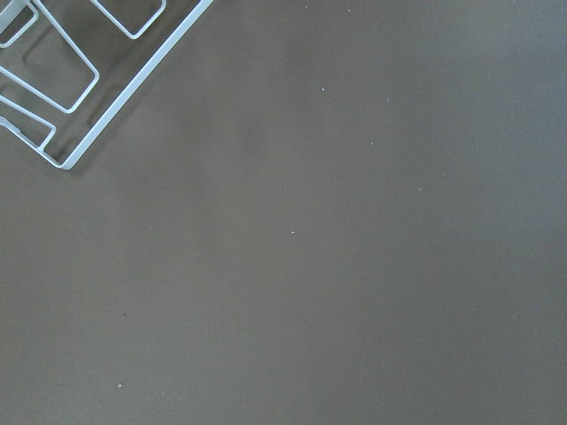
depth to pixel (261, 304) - 14.5 in
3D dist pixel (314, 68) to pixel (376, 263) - 7.3 in
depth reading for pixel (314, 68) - 14.8 in
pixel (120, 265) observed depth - 14.4 in
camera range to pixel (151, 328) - 14.4 in
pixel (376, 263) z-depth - 14.6 in
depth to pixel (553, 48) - 15.0 in
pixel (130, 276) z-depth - 14.4 in
